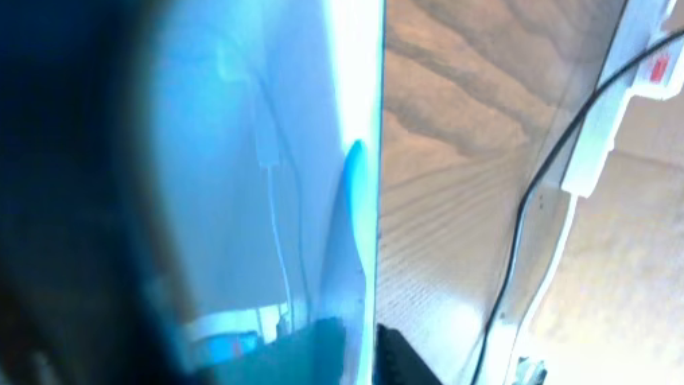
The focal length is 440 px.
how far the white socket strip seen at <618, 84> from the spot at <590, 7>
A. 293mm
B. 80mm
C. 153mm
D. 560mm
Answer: C
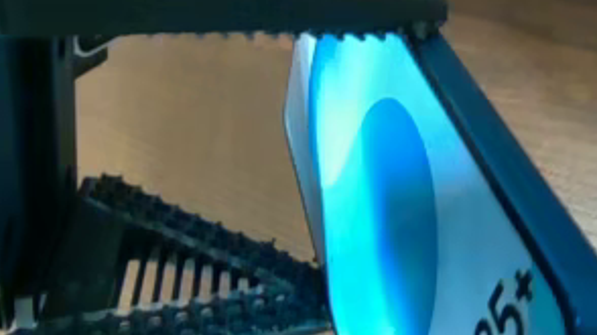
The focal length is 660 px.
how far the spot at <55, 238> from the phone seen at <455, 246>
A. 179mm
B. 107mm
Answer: B
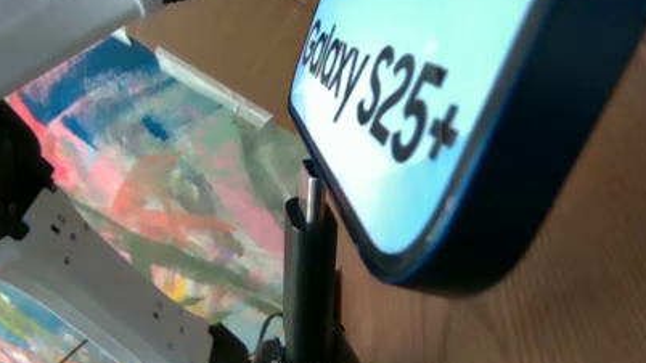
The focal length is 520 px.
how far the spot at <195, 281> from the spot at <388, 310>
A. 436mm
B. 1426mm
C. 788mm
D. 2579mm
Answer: C
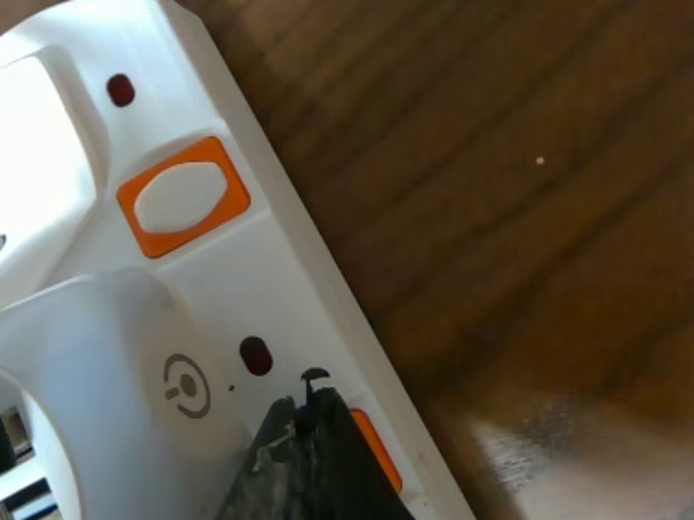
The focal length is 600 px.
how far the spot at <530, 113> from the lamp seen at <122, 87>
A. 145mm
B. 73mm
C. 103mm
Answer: B
